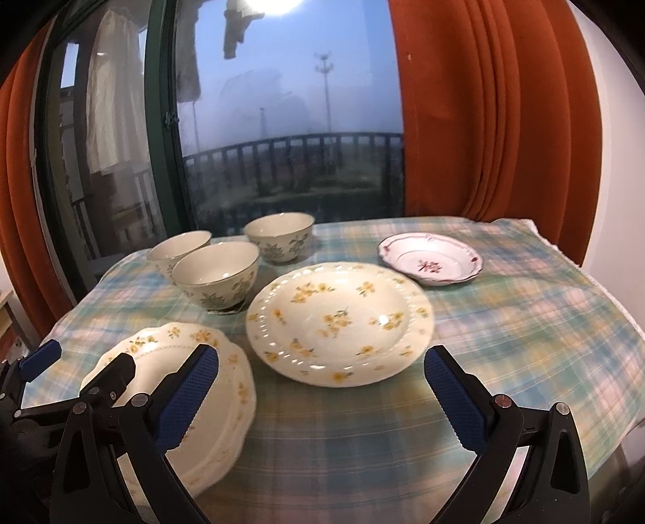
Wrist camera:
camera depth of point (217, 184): 68 cm
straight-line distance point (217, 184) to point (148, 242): 43 cm
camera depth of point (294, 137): 62 cm
